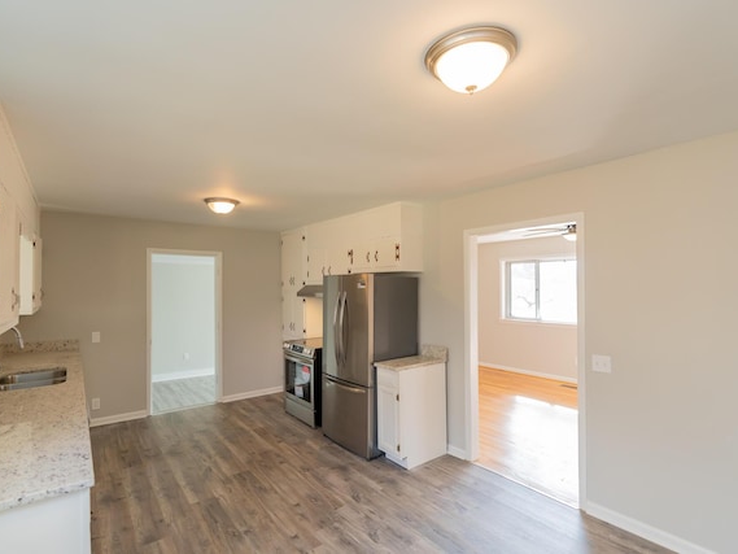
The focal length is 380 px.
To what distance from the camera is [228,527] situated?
2588 millimetres

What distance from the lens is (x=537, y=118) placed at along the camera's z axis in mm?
1985

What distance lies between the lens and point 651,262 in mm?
2530

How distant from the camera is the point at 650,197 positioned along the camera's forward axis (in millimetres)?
2532

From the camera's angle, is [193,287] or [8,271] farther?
[193,287]

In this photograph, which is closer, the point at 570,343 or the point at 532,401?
the point at 532,401

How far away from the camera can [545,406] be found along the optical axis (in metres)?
5.19

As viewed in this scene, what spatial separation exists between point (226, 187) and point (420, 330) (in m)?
2.34

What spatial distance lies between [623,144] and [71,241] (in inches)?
210

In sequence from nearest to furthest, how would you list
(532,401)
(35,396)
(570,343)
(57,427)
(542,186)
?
(57,427) < (35,396) < (542,186) < (532,401) < (570,343)

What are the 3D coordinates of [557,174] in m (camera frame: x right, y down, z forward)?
(1.43, -0.78, 2.98)

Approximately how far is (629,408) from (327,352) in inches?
105

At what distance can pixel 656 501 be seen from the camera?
8.13ft

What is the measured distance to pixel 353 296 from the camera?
12.5 feet

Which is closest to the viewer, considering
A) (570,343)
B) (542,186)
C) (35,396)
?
(35,396)

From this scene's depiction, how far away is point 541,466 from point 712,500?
1350 mm

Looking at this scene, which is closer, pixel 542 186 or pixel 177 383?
pixel 542 186

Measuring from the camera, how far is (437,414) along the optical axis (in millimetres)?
3698

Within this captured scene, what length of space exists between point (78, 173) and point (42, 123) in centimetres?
99

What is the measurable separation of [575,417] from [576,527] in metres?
2.45

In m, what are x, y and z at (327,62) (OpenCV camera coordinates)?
(-0.16, -0.82, 1.47)

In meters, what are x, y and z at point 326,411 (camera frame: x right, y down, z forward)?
(-0.46, 1.45, 4.12)

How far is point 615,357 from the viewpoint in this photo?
2.68m
